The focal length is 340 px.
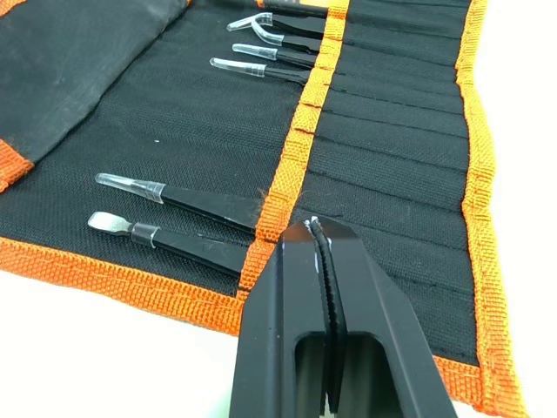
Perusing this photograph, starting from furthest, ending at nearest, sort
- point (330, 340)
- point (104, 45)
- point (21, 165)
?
1. point (104, 45)
2. point (21, 165)
3. point (330, 340)

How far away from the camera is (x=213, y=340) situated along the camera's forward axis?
0.094m

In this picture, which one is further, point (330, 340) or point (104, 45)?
point (104, 45)

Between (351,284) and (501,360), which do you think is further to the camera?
(501,360)

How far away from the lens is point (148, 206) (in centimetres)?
11.5

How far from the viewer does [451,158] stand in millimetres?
129

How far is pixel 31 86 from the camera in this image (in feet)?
0.447

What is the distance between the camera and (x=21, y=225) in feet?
0.359

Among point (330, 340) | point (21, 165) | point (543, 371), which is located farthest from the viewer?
point (21, 165)

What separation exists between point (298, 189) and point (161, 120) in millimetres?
64

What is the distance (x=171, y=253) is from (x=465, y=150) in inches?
4.52

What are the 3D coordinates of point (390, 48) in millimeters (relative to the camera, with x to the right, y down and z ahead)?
(55, -78, 167)

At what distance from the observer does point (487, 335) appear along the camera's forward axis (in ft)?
0.298

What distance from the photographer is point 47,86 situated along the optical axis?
139mm

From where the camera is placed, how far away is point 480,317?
94 millimetres

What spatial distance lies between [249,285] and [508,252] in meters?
0.081

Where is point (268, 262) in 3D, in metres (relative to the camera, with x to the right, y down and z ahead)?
(-0.002, 0.012, 0.077)

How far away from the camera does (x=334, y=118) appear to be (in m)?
0.139

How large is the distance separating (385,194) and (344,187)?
0.015 meters

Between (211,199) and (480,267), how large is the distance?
87 millimetres

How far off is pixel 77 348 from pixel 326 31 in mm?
170

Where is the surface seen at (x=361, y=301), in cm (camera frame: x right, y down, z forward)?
(1.5, 1.7, 6.1)
